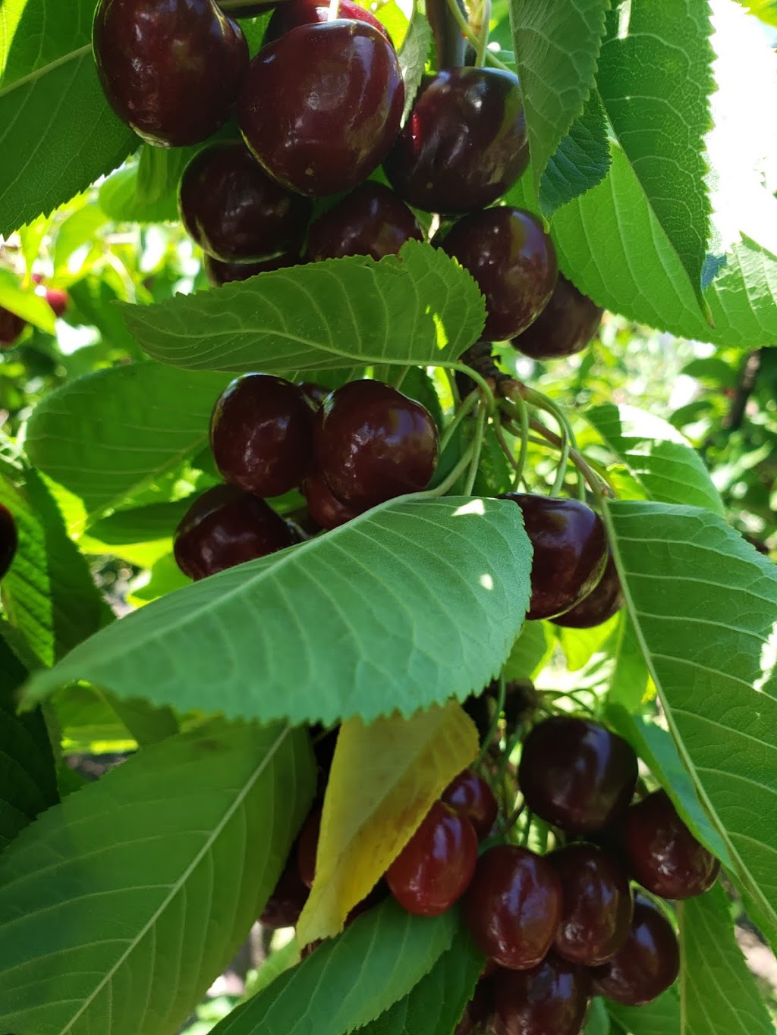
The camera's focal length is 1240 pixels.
In this image, is the dark red cherry near <322, 105> narrower than 38 millimetres?
yes

